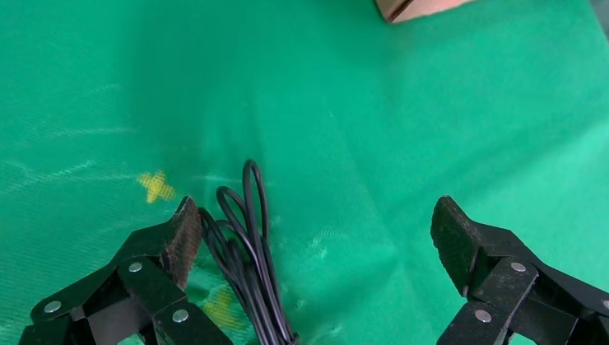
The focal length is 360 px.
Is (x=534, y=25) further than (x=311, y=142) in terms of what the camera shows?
Yes

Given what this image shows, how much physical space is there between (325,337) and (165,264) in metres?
0.096

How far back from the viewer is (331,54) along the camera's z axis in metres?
0.206

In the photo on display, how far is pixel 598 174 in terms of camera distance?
0.269 m

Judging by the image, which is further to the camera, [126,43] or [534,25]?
[534,25]

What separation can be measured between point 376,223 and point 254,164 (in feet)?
0.237

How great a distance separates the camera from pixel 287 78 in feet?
0.632

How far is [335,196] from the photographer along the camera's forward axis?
7.37 inches

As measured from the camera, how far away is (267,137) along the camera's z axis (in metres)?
0.182

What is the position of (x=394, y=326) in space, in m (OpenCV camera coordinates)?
(0.046, 0.079, 0.183)

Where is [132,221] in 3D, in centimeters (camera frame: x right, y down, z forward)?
(-7.5, 2.1, 15.2)

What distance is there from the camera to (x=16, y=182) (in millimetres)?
140

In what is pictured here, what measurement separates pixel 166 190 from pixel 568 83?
0.295 m

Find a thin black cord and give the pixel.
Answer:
[253, 248]

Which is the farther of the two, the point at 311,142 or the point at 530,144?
the point at 530,144

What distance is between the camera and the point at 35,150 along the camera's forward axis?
0.145m

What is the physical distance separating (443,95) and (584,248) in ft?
0.476

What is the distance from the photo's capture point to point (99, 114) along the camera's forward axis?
0.157 m
